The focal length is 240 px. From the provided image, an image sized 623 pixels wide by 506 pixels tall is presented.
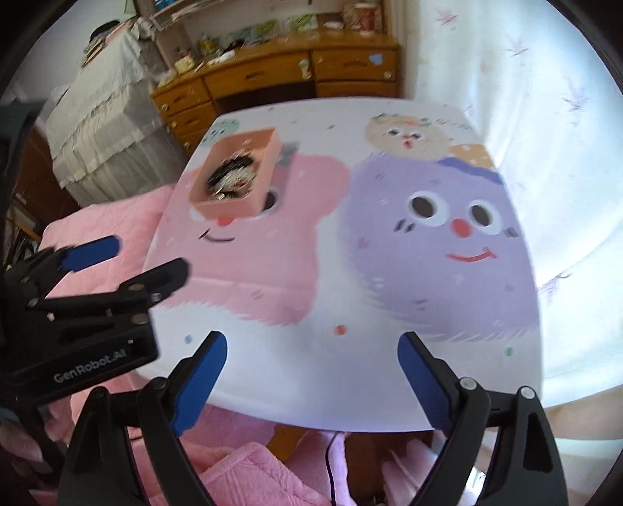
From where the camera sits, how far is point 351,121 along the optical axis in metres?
0.43

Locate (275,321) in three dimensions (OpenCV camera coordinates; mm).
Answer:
(-46, 66, 291)

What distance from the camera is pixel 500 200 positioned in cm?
30.6

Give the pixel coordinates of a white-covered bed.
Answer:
(105, 129)

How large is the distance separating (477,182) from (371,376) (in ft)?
1.19

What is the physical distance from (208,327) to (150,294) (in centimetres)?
22.1

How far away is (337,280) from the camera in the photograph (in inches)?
11.80

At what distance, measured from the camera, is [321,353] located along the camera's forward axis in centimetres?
26.7

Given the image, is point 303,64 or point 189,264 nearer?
point 189,264

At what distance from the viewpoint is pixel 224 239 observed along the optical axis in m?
0.35

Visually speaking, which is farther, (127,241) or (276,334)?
(127,241)

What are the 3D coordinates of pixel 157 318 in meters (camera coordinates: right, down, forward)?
(-0.251, 0.082, 0.321)

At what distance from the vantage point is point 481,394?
0.201ft

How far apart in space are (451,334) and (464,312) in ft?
0.11

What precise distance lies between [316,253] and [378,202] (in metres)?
0.12

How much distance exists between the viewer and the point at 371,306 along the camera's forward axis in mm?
279

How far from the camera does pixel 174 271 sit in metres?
0.12

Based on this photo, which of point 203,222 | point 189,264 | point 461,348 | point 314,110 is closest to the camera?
point 461,348
